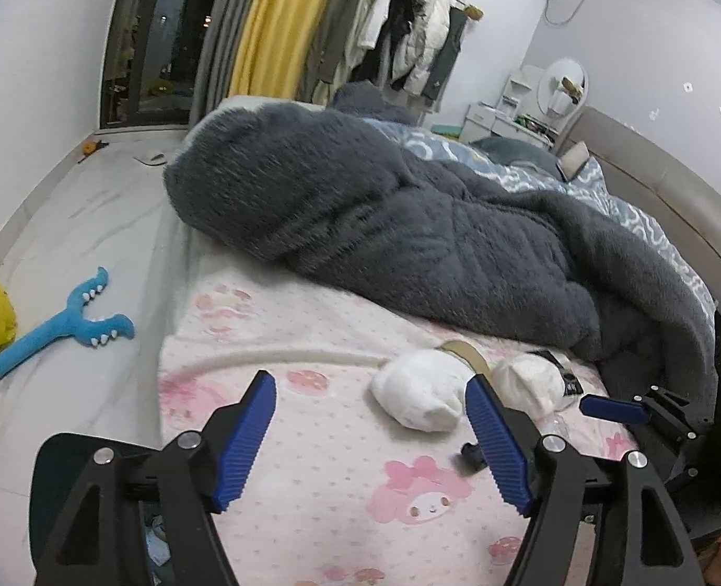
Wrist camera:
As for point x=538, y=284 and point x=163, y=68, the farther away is point x=163, y=68.
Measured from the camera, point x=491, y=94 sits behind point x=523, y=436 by 1989mm.
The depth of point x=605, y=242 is 345mm.
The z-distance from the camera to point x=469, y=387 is 110mm.
